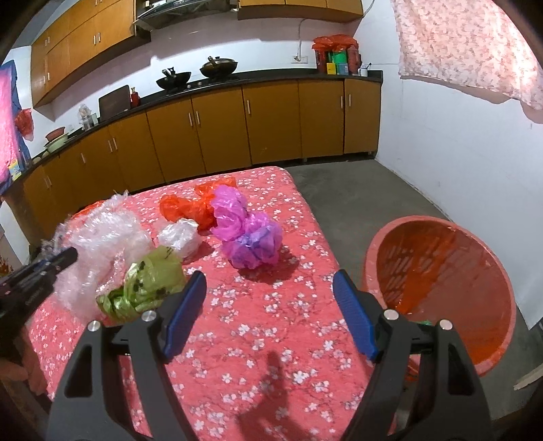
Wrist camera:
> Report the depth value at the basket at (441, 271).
0.30 meters
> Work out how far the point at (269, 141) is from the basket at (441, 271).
1.48 meters
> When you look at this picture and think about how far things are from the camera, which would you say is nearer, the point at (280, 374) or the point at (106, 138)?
the point at (280, 374)
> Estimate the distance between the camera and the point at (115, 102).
1.41 meters
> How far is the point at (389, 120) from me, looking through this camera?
1.37 meters
